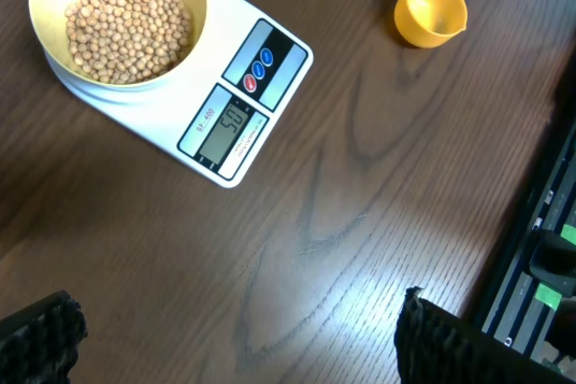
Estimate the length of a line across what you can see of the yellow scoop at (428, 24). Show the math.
Physical size ≈ 6.3 cm
Endpoints: (396, 24), (465, 24)
Size in the image = 465 - 396 = 69 px
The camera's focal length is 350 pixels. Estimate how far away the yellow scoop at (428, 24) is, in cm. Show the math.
Depth = focal length * physical size / size in the image = 350 * 6.3 / 69 = 32.0 cm
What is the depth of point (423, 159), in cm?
33.9
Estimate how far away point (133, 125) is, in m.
0.290
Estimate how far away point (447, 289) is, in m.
0.329
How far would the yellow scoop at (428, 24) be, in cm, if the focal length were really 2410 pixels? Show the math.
Depth = focal length * physical size / size in the image = 2410 * 6.3 / 69 = 220.0 cm
